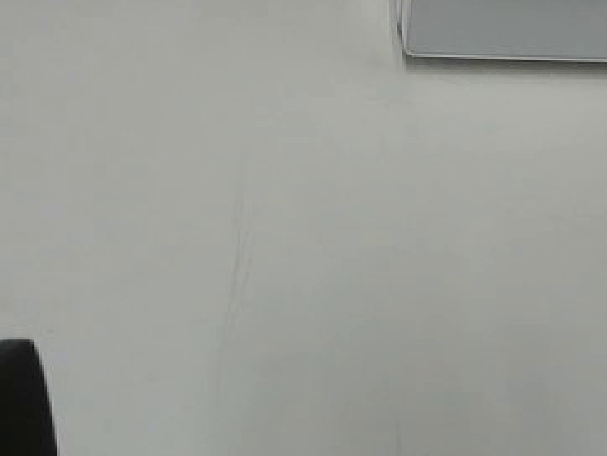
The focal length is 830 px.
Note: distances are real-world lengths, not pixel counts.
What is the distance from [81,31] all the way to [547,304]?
0.342 metres

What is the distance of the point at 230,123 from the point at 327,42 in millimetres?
94

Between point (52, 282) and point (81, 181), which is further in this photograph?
point (81, 181)

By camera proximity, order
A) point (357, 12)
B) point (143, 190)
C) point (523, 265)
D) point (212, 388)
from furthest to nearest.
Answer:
point (357, 12) > point (143, 190) > point (523, 265) > point (212, 388)

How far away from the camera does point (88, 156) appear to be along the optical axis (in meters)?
0.483

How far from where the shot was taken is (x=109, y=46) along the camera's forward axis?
54.0cm

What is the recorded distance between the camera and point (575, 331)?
1.338ft

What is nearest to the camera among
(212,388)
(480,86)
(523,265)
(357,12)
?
(212,388)

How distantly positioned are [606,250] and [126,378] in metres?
0.253

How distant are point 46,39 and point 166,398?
0.887 feet

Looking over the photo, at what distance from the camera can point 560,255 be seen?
17.14 inches

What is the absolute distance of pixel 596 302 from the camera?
417mm

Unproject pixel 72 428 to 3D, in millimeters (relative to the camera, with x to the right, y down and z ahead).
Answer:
(-100, 88, 385)

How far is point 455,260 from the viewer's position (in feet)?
1.427

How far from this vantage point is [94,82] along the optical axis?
1.706 ft

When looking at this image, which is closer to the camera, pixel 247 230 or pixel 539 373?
pixel 539 373

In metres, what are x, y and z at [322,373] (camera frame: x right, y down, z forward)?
(0.009, 0.069, 0.398)

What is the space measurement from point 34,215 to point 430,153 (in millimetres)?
220

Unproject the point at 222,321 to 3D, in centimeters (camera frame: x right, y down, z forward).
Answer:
(-3.9, 4.5, 41.6)

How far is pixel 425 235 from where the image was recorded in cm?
44.5

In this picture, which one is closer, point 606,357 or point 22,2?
point 606,357

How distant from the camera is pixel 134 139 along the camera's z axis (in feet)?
1.608

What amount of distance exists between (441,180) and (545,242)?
6.9cm
